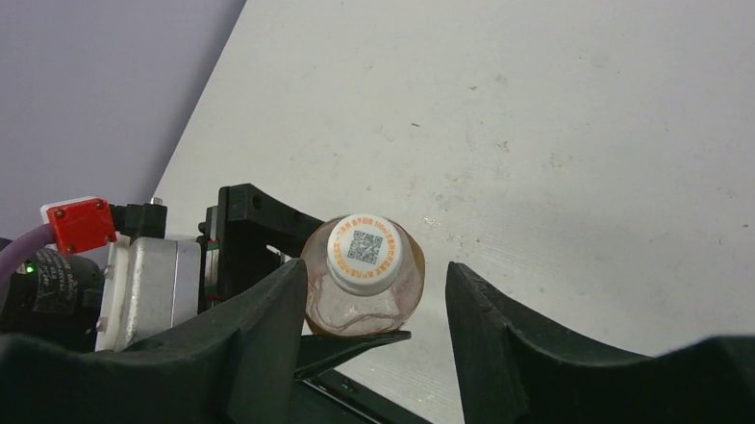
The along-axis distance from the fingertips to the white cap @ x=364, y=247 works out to 1.2cm.
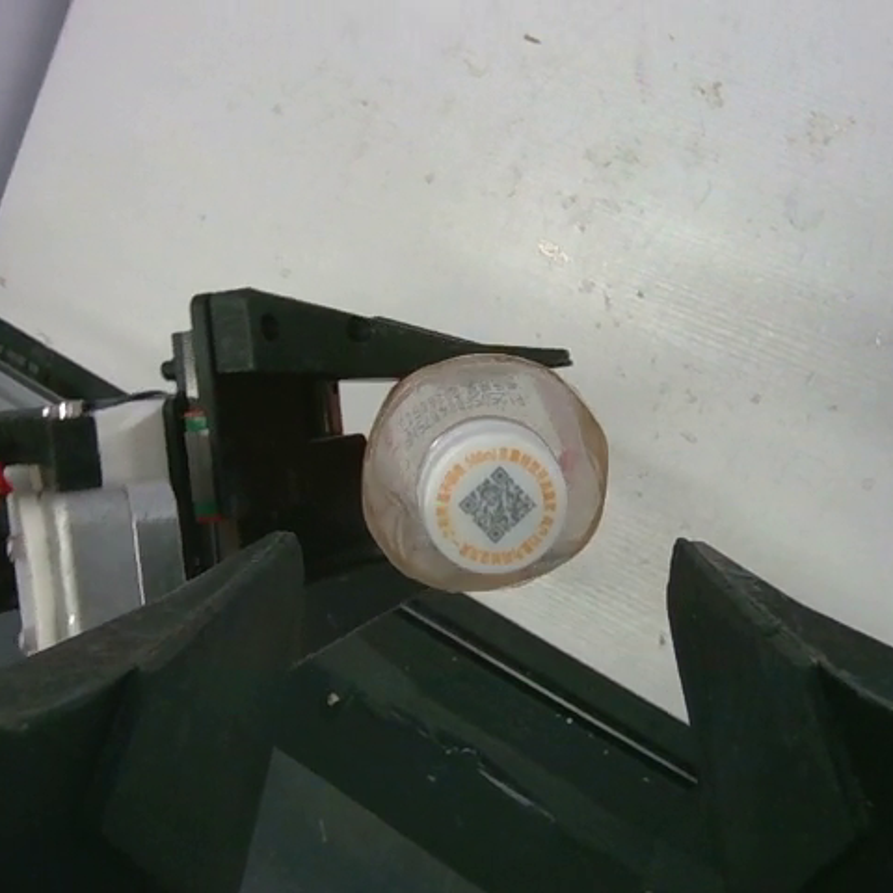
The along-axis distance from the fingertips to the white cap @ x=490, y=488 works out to 1.4cm.
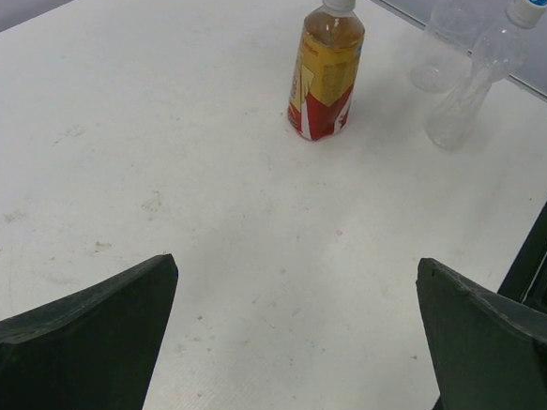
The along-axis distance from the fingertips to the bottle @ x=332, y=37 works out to 31.1cm.
